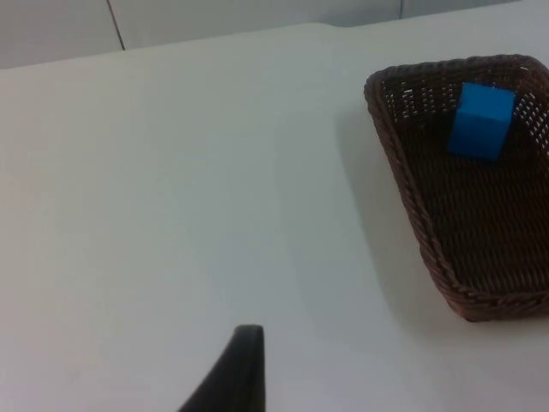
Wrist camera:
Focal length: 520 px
Which vertical line of a 3x3 composition grid lies farther from the small blue cube at pixel (485, 107): left or right?
(A) left
(B) right
A
If the camera wanted to lean toward the small blue cube at pixel (485, 107), which way would it lean, left or right?
(A) left
(B) right
B
